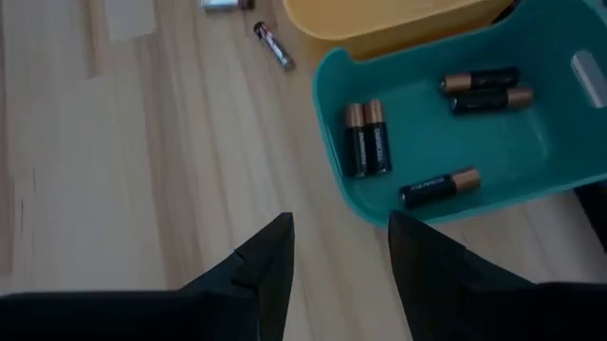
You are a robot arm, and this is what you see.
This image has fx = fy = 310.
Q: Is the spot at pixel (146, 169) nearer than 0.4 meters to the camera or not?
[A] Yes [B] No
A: [A] Yes
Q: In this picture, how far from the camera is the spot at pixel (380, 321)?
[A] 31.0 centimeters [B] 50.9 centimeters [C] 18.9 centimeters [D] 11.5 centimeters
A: [C] 18.9 centimeters
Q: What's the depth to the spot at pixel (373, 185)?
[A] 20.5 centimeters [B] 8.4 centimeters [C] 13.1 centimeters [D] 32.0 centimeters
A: [A] 20.5 centimeters
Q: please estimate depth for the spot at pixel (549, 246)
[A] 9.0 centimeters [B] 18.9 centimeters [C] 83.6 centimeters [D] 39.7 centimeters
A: [B] 18.9 centimeters
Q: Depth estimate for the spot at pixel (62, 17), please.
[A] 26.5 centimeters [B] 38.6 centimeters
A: [A] 26.5 centimeters
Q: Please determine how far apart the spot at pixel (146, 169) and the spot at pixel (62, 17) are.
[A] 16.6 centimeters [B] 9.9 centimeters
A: [A] 16.6 centimeters
